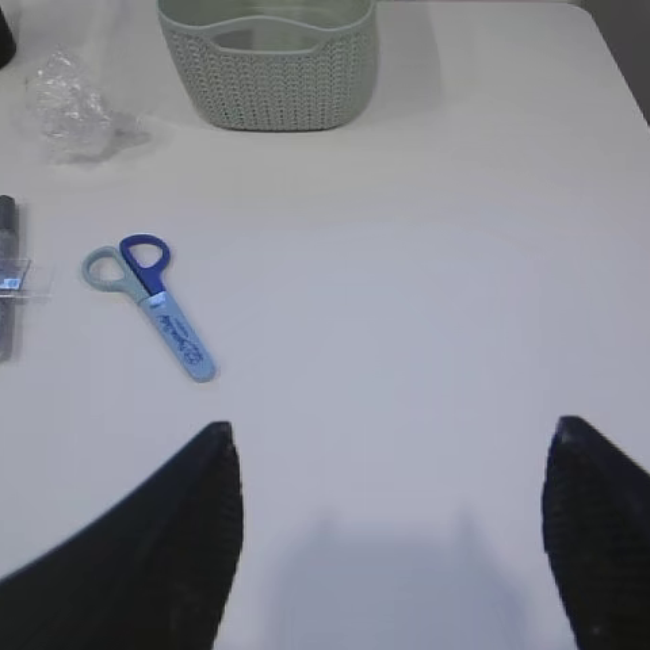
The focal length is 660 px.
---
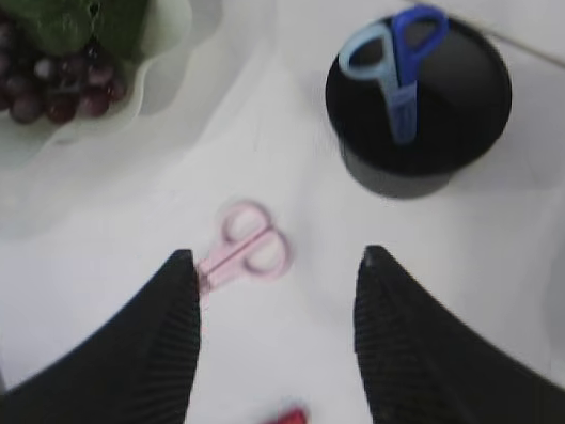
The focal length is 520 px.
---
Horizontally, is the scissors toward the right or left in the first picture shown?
left

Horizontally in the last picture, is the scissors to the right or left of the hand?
right

